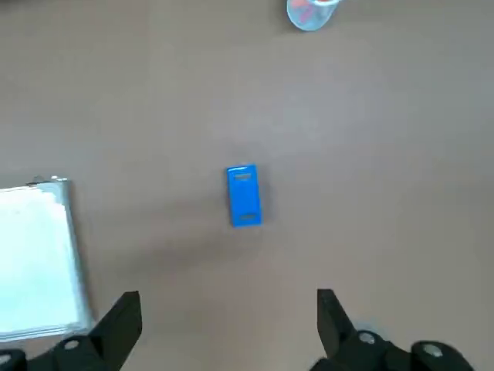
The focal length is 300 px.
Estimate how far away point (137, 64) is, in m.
0.545
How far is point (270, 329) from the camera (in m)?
0.591
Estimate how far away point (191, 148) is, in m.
0.559
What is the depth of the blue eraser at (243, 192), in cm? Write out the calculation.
Actual size ≈ 10.8 cm
Edge pixels: (240, 166), (247, 226)
Size in pixels = √((247 − 240)² + (226 − 166)²) = 60 px
Distance from the camera = focal length × actual size ÷ size in pixels = 300 × 10.8 ÷ 60 = 54.0 cm
